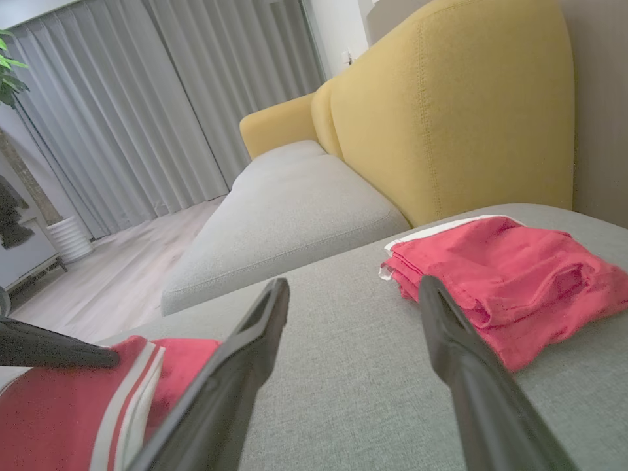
Quick one: depth of the red cloth at column 47, row 412?
Answer: About 0.7 feet
Am I right that the surface at column 289, row 197 is closer to the camera than the surface at column 211, row 82, or not? True or false?
Answer: True
In this image, which is closer: the surface at column 214, row 364 or the surface at column 94, row 250?
Answer: The surface at column 214, row 364
From the camera's point of view, is the surface at column 101, row 173 or the surface at column 165, row 235 farther away?
Answer: The surface at column 101, row 173
What's the range from the camera to the surface at column 131, row 358?
Answer: About 0.8 feet
Not the pixel distance, the real one: how far is the red cloth at column 47, row 412 from the surface at column 211, row 82?
Answer: About 12.7 feet
